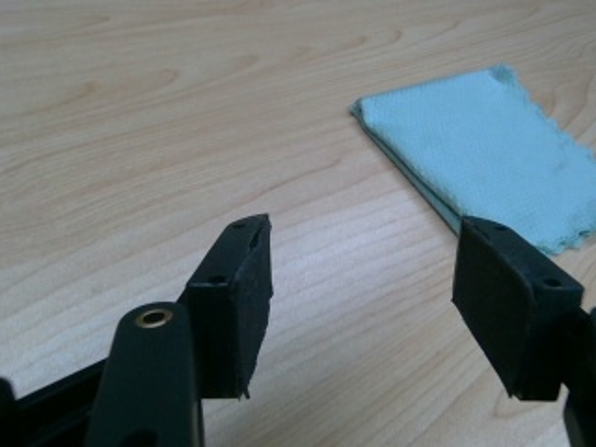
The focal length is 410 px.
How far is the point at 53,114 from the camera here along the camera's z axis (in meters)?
0.197

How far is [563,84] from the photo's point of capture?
285 mm

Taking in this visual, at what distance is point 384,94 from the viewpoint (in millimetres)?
231

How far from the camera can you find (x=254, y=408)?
131 millimetres

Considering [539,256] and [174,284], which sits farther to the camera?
[174,284]

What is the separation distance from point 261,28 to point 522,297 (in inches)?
9.99

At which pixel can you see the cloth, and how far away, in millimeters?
[498, 155], 221 millimeters

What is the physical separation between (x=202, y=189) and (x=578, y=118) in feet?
0.826

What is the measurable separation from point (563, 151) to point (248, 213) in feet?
0.630

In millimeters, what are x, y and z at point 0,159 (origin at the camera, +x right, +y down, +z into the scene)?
(-125, -27, 178)

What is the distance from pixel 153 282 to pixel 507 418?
0.137m

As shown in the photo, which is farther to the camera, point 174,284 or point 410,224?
point 410,224

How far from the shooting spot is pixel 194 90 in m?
0.222

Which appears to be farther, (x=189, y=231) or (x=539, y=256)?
(x=189, y=231)

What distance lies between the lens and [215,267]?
78 millimetres

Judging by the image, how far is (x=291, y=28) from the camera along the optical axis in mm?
275

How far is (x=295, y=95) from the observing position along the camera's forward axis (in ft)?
0.759

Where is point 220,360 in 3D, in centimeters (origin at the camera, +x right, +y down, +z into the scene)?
(-1.4, 2.5, 7.6)
